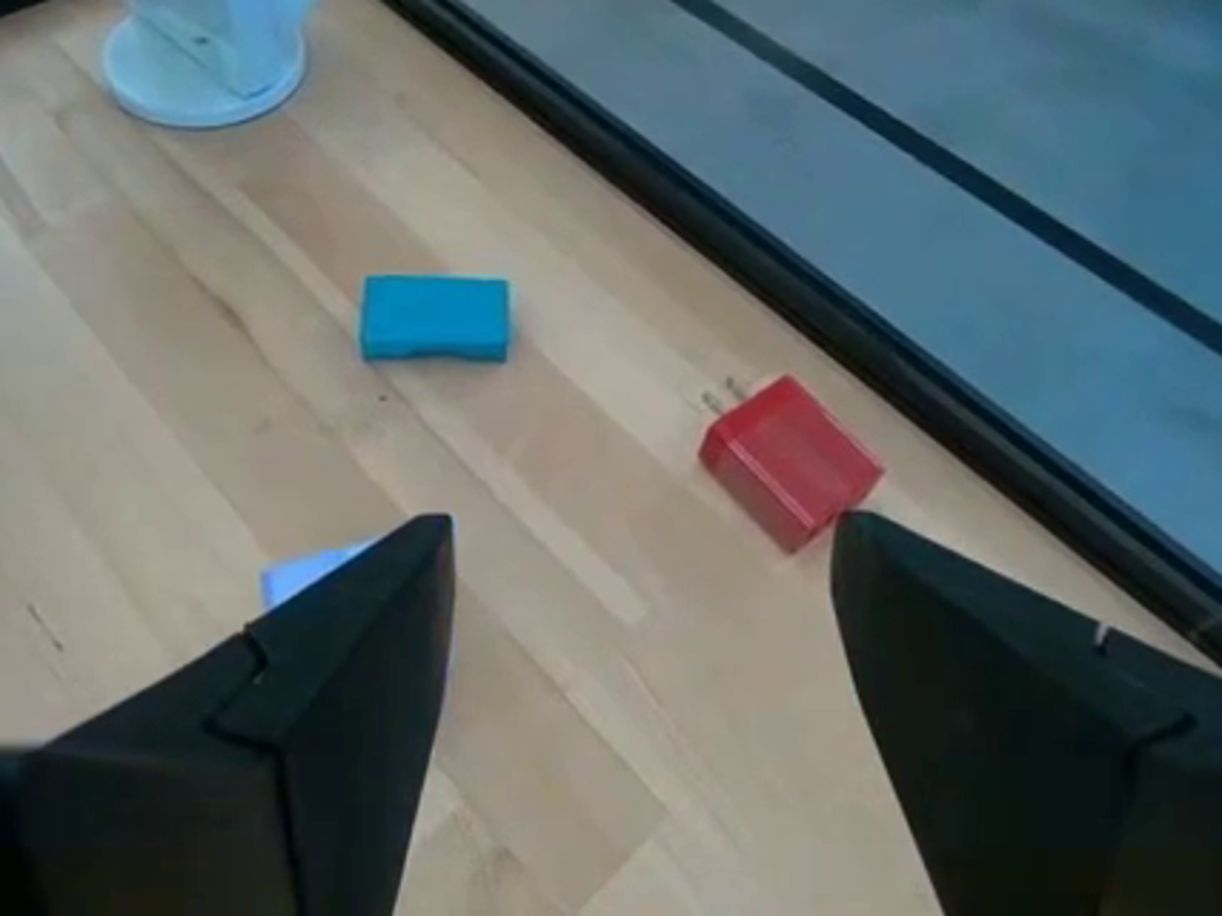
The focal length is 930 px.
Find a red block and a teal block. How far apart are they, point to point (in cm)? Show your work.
Red block: at (791, 459), depth ≈ 35.9 cm
Teal block: at (433, 316), depth ≈ 39.8 cm
Difference in the image plane ≈ 15.5 cm
Depth difference = 39.8 - 35.9 = 3.9 cm
Distance = sqrt(difference in the image plane^2 + depth difference^2) = sqrt(15.5^2 + 3.9^2) = 16.0 cm
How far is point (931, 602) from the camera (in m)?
0.08
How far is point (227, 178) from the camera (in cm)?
45.5
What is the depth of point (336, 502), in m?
0.36
